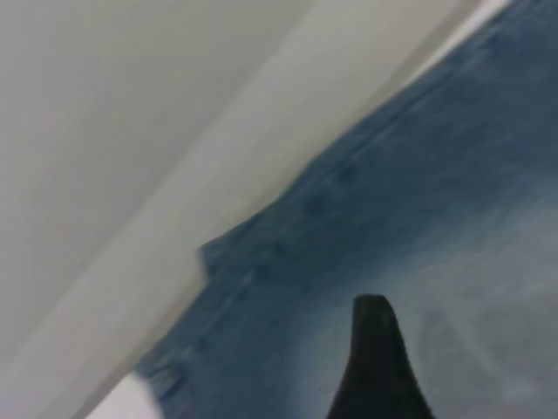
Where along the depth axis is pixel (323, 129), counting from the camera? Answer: The depth of pixel (323, 129) is 30.0 centimeters.
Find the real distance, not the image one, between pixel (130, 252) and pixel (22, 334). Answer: Going straight from pixel (130, 252) to pixel (22, 334) covers 10.3 centimeters.
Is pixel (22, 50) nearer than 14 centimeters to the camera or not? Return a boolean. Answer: false
